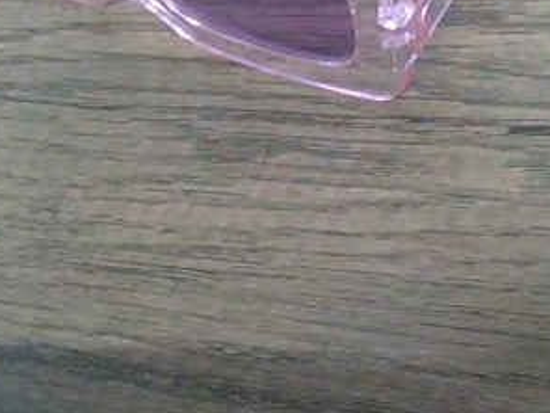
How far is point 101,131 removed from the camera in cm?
18.6

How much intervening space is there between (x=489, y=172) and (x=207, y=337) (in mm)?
70

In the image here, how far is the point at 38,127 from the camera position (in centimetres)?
19.3

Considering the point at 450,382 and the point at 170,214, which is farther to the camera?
the point at 170,214

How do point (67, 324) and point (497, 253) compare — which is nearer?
point (497, 253)

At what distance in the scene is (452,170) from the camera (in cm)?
15.4

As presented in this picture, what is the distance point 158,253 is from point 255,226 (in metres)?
0.024

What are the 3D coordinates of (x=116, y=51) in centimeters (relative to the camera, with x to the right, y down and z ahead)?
(-4.1, -4.0, 19.5)

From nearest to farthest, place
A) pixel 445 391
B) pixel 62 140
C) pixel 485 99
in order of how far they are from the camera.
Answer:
1. pixel 445 391
2. pixel 485 99
3. pixel 62 140

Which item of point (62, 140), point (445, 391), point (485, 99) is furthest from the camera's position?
point (62, 140)

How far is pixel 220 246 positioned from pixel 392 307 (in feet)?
0.138

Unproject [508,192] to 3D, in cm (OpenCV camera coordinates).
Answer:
(4.8, -0.3, 14.8)

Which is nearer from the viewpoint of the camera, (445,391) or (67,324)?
(445,391)

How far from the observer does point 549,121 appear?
5.95 inches

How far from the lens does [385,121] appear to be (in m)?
0.163

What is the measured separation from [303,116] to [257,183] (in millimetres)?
19

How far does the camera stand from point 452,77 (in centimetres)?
16.2

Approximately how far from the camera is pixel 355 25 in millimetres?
147

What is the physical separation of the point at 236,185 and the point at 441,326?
0.188ft

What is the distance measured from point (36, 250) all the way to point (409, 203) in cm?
9.0

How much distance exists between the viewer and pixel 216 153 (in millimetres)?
173

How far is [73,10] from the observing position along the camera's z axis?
205mm

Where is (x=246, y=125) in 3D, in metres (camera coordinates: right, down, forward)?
(-0.006, -0.019, 0.174)
